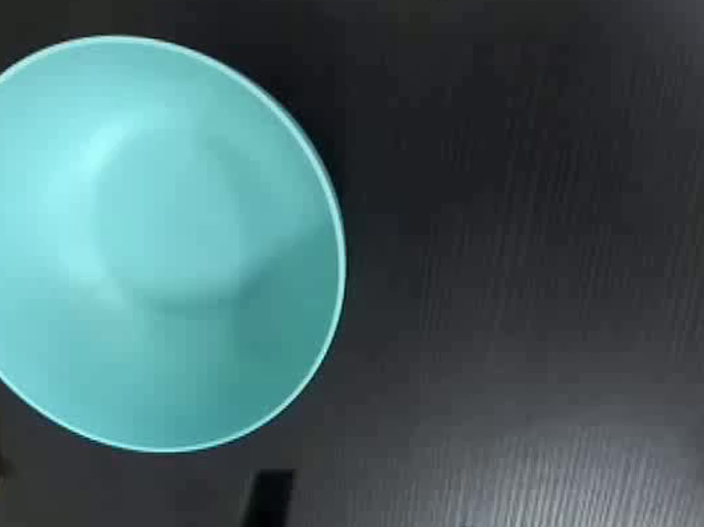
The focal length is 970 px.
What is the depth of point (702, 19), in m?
0.39
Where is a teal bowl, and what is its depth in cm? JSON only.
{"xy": [138, 223], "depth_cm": 46.7}
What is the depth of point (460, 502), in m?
0.49
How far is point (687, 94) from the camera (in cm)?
40.4
